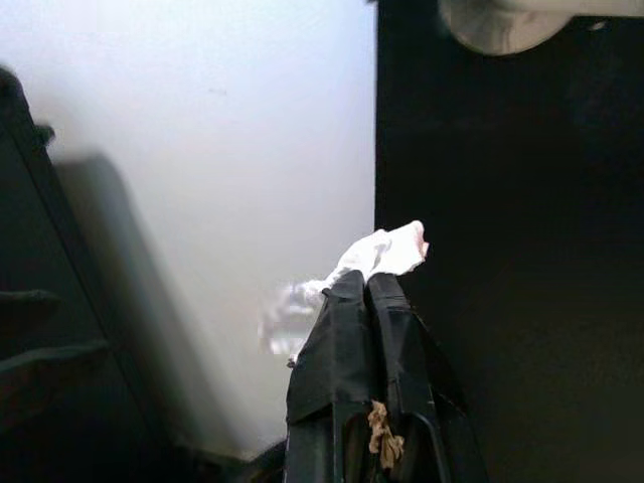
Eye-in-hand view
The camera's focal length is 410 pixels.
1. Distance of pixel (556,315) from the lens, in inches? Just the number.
11.6
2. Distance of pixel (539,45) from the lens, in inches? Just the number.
8.3
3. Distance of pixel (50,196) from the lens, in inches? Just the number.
18.6
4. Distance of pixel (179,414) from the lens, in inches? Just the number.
33.7
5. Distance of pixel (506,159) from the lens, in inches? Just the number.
9.7
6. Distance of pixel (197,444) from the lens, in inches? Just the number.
35.3
